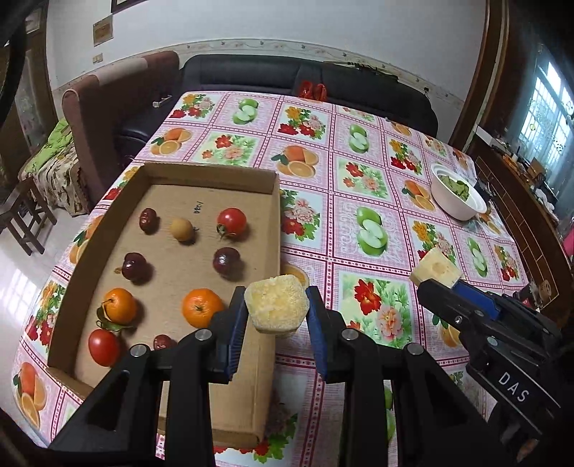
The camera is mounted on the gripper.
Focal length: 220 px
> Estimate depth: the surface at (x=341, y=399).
15.4 centimetres from the camera.
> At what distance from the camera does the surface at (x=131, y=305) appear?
About 16.2 centimetres.
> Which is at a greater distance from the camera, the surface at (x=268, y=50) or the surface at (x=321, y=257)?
That's the surface at (x=268, y=50).
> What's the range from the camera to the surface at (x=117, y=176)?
Roughly 111.2 centimetres from the viewpoint.
